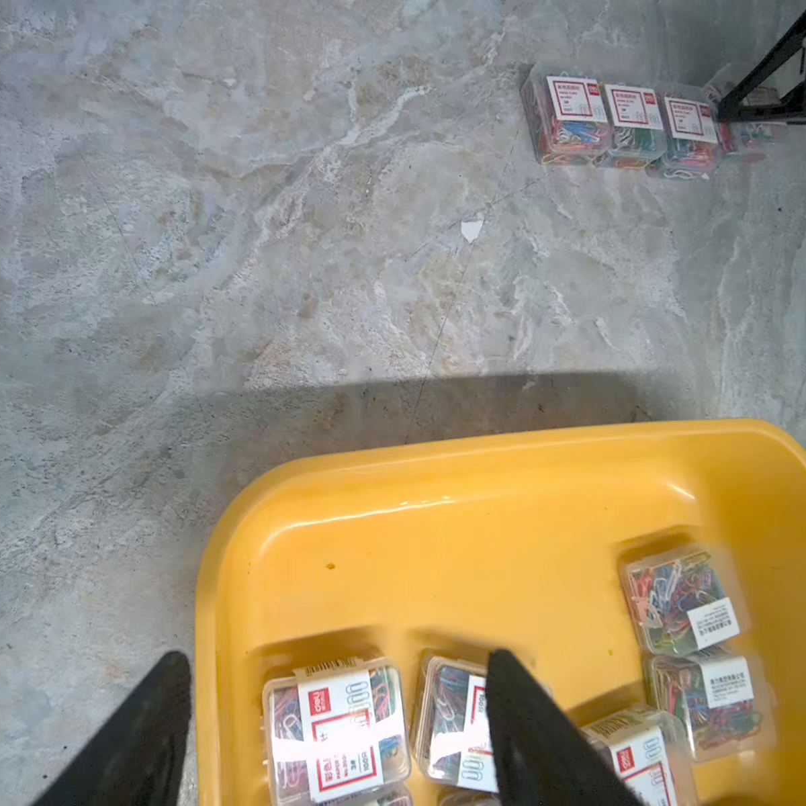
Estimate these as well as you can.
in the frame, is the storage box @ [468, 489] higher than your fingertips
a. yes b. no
a. yes
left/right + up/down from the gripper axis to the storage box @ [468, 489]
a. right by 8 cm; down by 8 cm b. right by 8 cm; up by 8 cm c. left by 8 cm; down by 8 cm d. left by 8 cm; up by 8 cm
a. right by 8 cm; down by 8 cm
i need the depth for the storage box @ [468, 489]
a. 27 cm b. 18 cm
a. 27 cm
